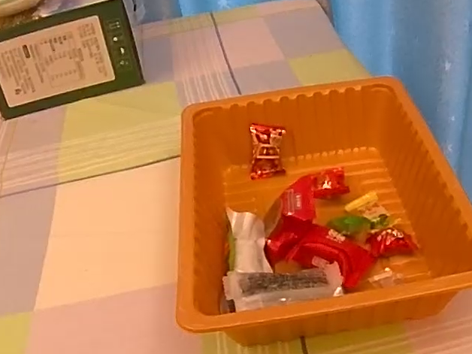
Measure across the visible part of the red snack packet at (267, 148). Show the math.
True size: about 5.1 cm
Edge pixels: (267, 125), (267, 177)
Apparent size = 177 - 125 = 52 px
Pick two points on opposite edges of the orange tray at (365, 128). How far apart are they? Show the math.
True size: about 21.9 cm
Edge pixels: (179, 230), (461, 188)
Apparent size = sqrt((461 - 179)^2 + (230 - 188)^2) = 285 px
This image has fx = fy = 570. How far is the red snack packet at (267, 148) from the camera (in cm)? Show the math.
Distance from the camera = focal length * true size / apparent size = 570 * 5.1 / 52 = 55.9 cm
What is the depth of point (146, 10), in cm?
90.8
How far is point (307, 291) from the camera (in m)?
0.405
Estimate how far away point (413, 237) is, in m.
0.462
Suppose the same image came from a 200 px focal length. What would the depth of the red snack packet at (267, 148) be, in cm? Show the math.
Distance from the camera = focal length * true size / apparent size = 200 * 5.1 / 52 = 19.6 cm
